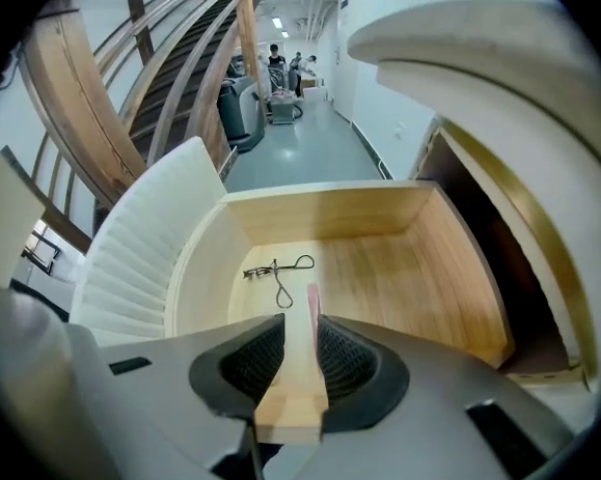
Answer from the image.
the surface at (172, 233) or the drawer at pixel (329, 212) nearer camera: surface at (172, 233)
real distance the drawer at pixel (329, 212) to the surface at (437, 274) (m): 0.172
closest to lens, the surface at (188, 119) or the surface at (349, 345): surface at (349, 345)
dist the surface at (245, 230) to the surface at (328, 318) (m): 0.166
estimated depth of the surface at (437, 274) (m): 0.167
